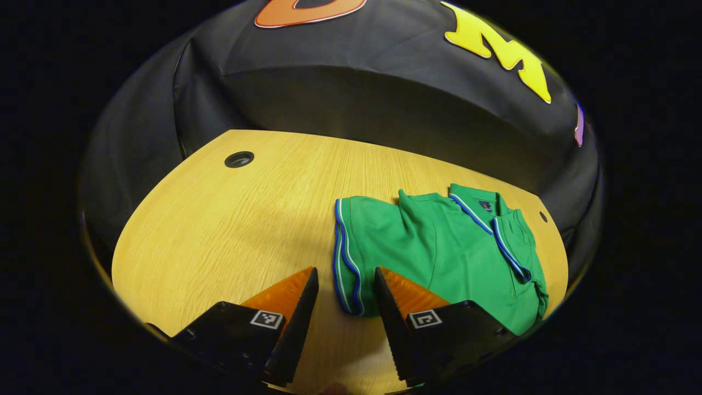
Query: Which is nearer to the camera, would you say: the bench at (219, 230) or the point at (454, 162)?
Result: That would be the bench at (219, 230).
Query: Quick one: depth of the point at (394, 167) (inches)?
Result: Roughly 11.5 in from the viewpoint.
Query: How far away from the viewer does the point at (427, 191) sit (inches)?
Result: Maybe 10.2 in.
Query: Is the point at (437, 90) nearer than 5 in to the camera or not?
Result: Nope
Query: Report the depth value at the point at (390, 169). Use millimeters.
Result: I'd estimate 286 mm.
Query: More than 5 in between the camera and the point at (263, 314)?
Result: Nope
